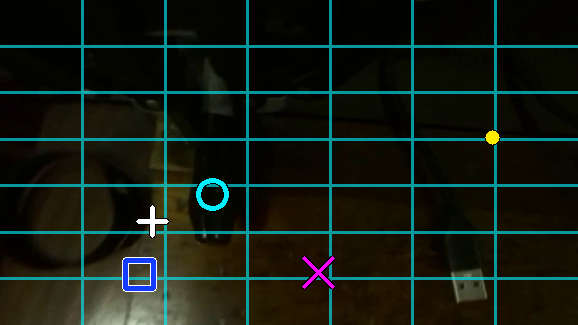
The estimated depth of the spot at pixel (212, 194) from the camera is 0.150 m.
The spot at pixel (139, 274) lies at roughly 0.167 m from the camera.
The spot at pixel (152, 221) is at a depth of 0.174 m.
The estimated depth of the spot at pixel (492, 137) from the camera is 0.185 m.
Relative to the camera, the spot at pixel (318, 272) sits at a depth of 0.168 m.
